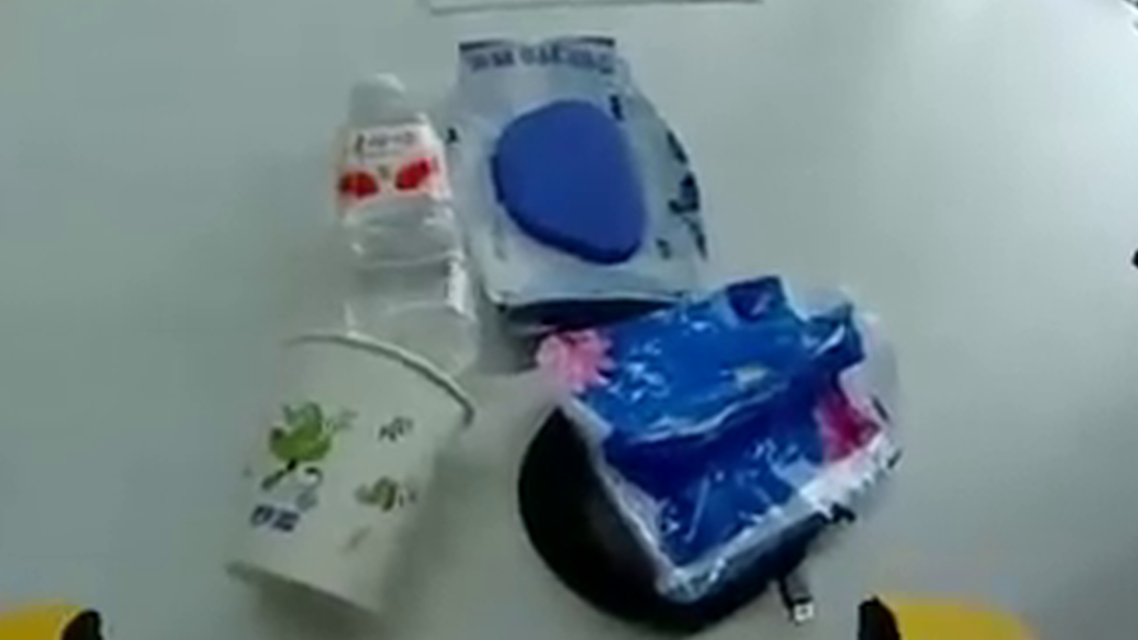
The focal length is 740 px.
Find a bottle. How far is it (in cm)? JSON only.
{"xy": [407, 288], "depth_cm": 29.4}
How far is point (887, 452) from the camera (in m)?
0.27
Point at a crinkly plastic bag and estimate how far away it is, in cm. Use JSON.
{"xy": [733, 410], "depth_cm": 25.2}
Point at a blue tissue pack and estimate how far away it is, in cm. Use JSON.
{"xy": [579, 194], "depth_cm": 37.2}
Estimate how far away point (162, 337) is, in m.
0.31
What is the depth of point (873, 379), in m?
0.28
